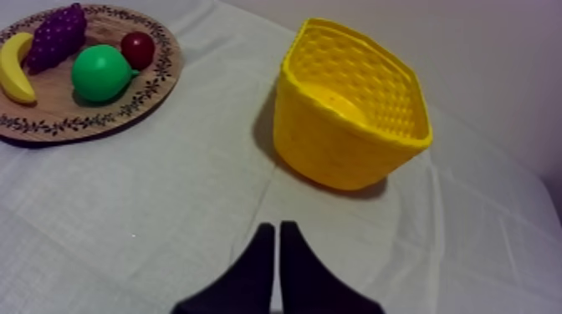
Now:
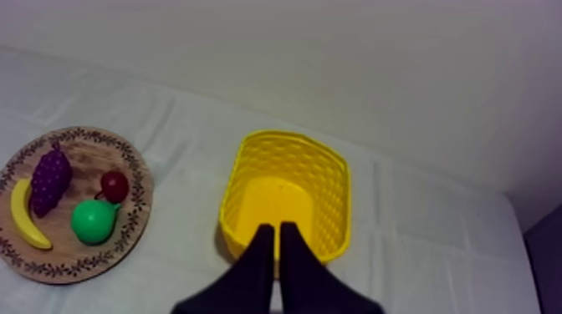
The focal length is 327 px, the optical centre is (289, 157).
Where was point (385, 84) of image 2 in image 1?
[442, 23]
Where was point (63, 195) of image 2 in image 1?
[69, 58]
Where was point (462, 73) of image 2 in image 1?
[517, 26]
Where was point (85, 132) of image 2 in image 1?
[111, 10]
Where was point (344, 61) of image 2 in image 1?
out of view
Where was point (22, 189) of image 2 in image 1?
[19, 40]
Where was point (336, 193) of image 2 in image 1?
[400, 105]
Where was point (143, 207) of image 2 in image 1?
[167, 78]
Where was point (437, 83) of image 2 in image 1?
[492, 32]
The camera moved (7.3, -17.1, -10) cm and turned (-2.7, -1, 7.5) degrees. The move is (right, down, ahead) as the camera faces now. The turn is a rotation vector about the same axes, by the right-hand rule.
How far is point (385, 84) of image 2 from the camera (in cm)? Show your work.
Same point in image 1: (442, 23)
Lens distortion: too large to triangulate
Estimated depth: about 61.2 cm
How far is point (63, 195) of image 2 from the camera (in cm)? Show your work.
Same point in image 1: (69, 58)
Lens distortion: too large to triangulate
Estimated depth: about 44.0 cm
